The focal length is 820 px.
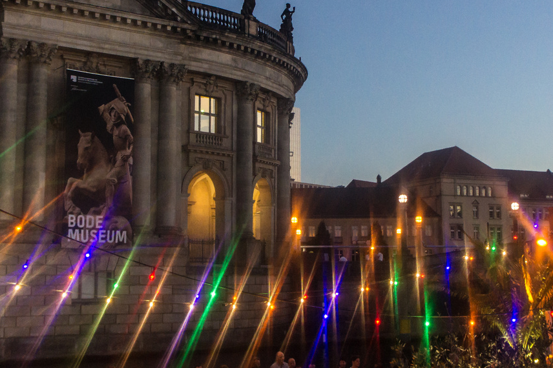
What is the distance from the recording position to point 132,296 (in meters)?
32.6

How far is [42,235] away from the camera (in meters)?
31.2

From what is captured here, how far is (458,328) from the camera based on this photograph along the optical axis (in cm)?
3128

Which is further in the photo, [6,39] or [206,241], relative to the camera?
[206,241]

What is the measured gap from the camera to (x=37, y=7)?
105 ft

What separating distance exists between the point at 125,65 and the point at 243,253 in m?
9.92

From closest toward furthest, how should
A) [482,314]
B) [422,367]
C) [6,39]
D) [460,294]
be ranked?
[422,367], [482,314], [6,39], [460,294]

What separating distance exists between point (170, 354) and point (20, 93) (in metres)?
11.8

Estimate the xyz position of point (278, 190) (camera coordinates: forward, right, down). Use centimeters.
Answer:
(4262, 9, 34)

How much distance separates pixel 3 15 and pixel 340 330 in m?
21.1

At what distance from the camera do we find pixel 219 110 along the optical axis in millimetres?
38720

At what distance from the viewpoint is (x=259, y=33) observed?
40063 millimetres

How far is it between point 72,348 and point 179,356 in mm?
4116

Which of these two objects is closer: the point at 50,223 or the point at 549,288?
the point at 549,288

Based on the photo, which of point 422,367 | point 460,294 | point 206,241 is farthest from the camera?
point 460,294

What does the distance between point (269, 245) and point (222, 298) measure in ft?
21.1

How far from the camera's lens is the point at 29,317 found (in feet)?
99.3

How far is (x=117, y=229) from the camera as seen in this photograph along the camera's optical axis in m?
32.4

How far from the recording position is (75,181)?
31.7 metres

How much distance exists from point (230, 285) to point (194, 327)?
9.70 ft

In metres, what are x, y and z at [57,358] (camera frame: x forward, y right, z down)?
(30.51, -8.06, 6.41)

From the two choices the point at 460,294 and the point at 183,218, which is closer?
the point at 183,218

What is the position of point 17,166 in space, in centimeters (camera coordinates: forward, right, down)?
(3171, -998, -69)
